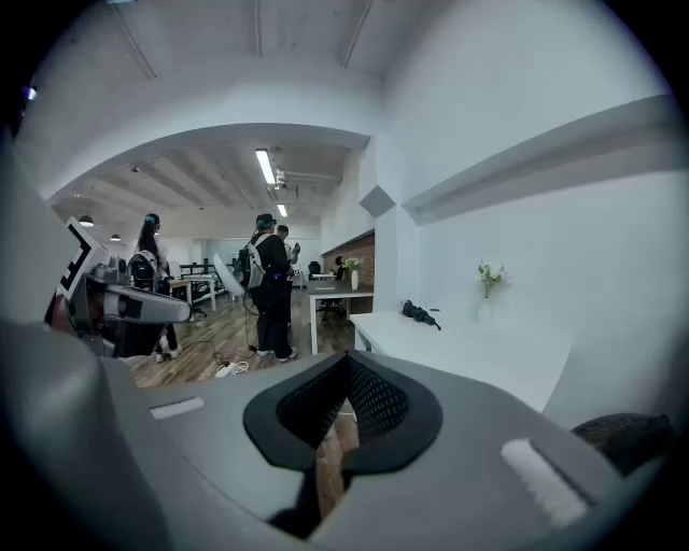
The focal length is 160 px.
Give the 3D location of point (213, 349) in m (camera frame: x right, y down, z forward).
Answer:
(-1.633, 0.939, 1.552)

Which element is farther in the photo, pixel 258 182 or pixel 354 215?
pixel 258 182

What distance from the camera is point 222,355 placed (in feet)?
4.81

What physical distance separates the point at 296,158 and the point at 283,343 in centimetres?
341.0

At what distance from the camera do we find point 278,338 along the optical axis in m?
1.56

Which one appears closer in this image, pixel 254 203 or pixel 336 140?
pixel 336 140

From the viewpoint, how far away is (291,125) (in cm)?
104.6

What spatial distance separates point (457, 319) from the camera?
73.3 centimetres

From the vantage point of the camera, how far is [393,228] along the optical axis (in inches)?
46.45

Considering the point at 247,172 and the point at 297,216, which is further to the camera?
the point at 297,216

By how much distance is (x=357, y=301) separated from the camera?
2.58m

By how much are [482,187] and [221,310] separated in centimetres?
456.0

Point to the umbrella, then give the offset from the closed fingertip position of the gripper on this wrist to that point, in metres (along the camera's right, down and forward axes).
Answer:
(419,314), offset (0.352, 0.147, 0.616)

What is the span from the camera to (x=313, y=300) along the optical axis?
5.285 feet

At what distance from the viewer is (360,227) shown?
2.14 metres

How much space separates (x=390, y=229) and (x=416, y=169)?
1.568ft

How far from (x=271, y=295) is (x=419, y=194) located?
1.52m

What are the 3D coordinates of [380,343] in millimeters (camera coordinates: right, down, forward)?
(116, 244, 525)
